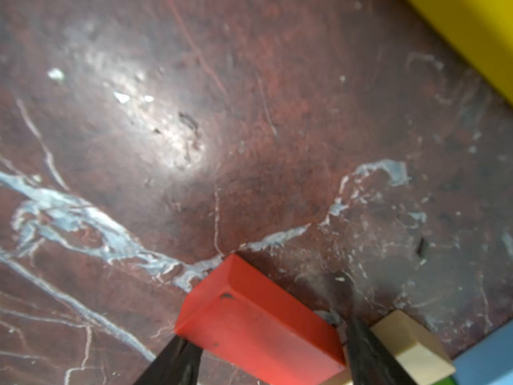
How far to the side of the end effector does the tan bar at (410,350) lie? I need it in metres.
0.050 metres right
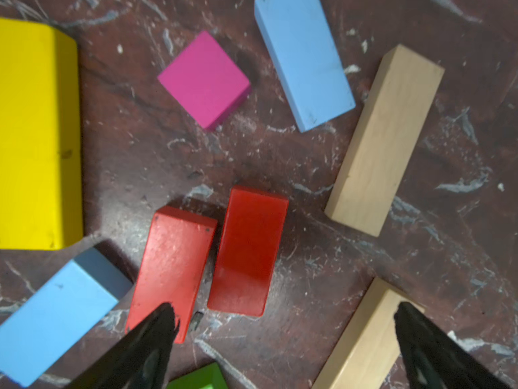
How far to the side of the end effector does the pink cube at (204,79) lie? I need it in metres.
0.037 metres left
